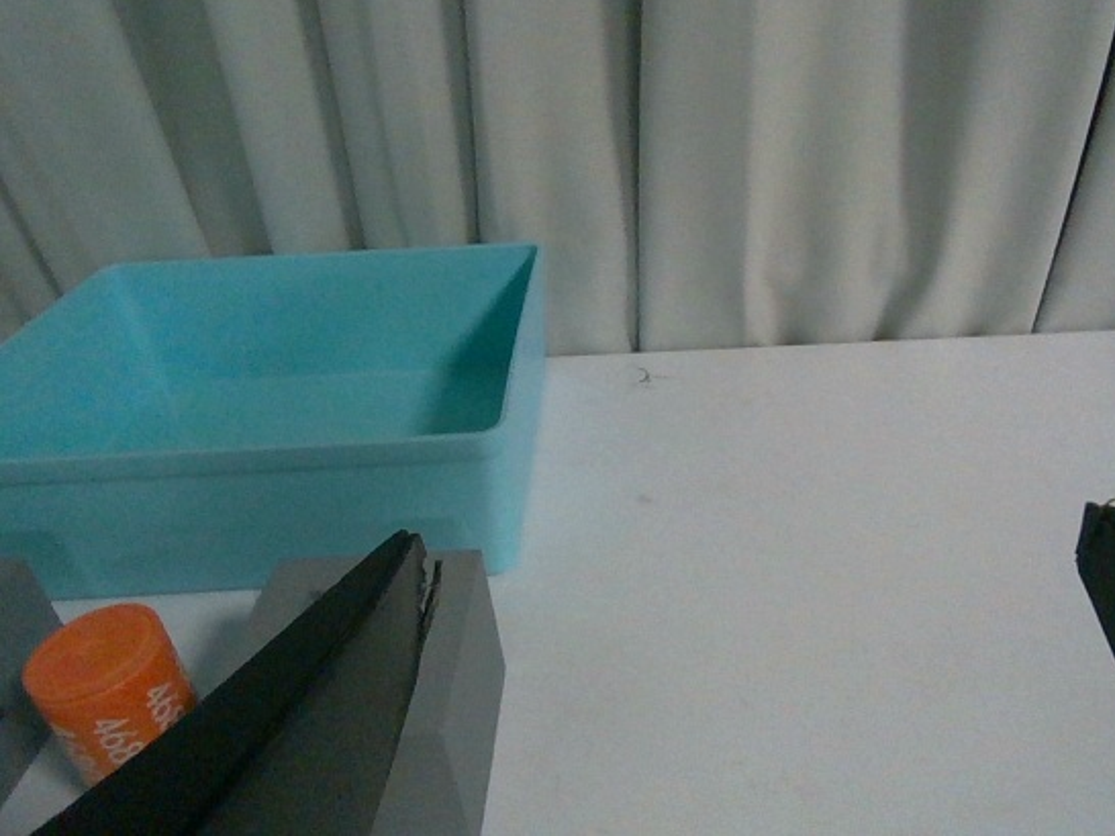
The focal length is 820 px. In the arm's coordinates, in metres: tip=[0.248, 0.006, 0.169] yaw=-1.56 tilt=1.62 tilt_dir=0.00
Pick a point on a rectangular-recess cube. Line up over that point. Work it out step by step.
Rectangular-recess cube: at (460, 693)
Where the gripper would land: below the picture
Error right in the picture ~ -0.086 m
Error up in the picture ~ 0.131 m
Picture right, in the arm's axes = (cos(yaw), sin(yaw)) = (cos(-1.56), sin(-1.56)) = (0.011, -1.000)
Picture up, in the arm's axes = (-sin(yaw), cos(yaw)) = (1.000, 0.011)
Move = error right * picture right + error up * picture up = -0.086 * (0.011, -1.000) + 0.131 * (1.000, 0.011) = (0.130, 0.087) m
New position = tip + move = (0.248, 0.006) + (0.130, 0.087) = (0.378, 0.093) m
Length of the move = sqrt(0.130**2 + 0.087**2) = 0.156 m
Lined up before moving (within 0.02 m)? 0.156 >= 0.02, so no
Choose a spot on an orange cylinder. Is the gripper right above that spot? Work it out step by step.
Orange cylinder: at (115, 681)
Where the gripper would land: below the picture
Error right in the picture ~ -0.217 m
Error up in the picture ~ 0.134 m
Picture right, in the arm's axes = (cos(yaw), sin(yaw)) = (cos(-1.56), sin(-1.56)) = (0.011, -1.000)
Picture up, in the arm's axes = (-sin(yaw), cos(yaw)) = (1.000, 0.011)
Move = error right * picture right + error up * picture up = -0.217 * (0.011, -1.000) + 0.134 * (1.000, 0.011) = (0.132, 0.218) m
New position = tip + move = (0.248, 0.006) + (0.132, 0.218) = (0.380, 0.224) m
Length of the move = sqrt(0.132**2 + 0.218**2) = 0.255 m
Lined up (within 0.02 m)? 0.255 >= 0.02, so no
